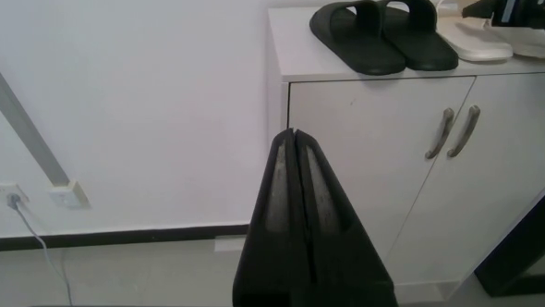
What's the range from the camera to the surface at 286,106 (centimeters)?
40.4 centimeters.
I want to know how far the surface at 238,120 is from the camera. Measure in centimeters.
78.8 centimeters.
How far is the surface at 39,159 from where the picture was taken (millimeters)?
786 millimeters.
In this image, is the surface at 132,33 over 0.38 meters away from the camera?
Yes.
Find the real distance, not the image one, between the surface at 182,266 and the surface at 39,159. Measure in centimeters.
55.4 centimeters.
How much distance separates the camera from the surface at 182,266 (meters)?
1.043 meters.
